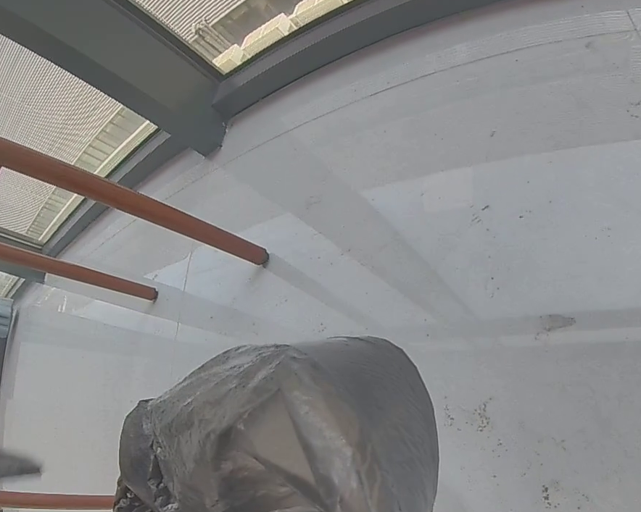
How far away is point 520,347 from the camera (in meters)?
0.312

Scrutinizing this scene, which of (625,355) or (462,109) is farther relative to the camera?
(462,109)

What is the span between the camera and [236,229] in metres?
0.690

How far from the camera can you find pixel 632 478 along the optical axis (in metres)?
0.199

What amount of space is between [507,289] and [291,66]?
0.608 m

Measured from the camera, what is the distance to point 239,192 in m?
0.730

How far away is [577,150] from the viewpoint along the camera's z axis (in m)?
0.361

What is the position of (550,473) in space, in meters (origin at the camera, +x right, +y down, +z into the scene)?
(0.197, 0.181, 0.244)

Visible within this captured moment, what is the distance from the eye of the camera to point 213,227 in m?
0.531

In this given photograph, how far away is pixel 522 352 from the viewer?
12.18 inches

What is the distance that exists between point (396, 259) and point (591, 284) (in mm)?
220

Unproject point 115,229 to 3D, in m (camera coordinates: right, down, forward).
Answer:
(-0.614, -0.103, 1.131)

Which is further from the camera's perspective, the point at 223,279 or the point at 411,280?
the point at 223,279

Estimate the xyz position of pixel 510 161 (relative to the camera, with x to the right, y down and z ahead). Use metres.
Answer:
(0.210, -0.119, 0.406)

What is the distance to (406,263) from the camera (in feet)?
1.426

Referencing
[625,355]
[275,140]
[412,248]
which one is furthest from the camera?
[275,140]

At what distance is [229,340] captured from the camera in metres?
0.598

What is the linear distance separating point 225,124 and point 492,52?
58.2 centimetres

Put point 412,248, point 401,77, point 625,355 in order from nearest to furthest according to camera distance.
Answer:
point 625,355 < point 412,248 < point 401,77

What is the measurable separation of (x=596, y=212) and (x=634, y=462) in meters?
0.247

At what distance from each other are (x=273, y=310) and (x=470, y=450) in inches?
13.42

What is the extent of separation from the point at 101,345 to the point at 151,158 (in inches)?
19.48

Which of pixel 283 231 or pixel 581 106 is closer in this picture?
pixel 581 106
